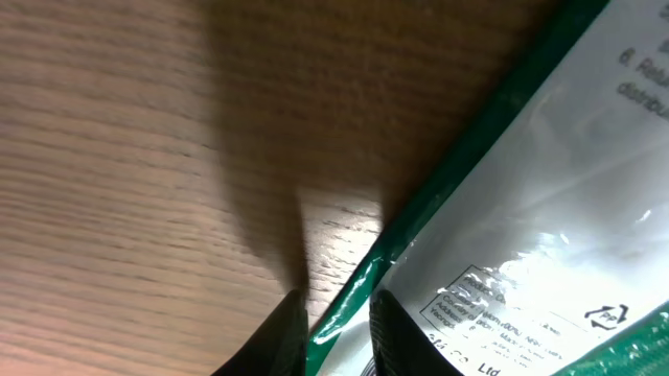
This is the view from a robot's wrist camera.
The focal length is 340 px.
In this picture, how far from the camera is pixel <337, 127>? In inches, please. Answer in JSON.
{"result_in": 3}
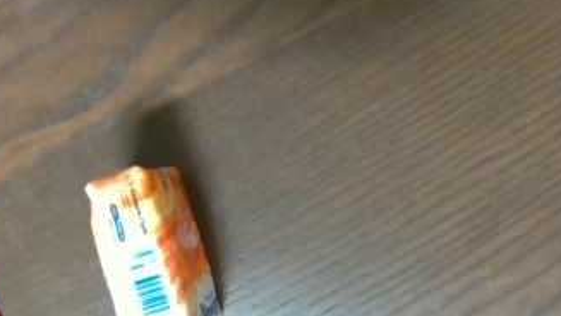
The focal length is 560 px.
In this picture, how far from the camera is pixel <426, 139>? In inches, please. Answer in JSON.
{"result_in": 10}
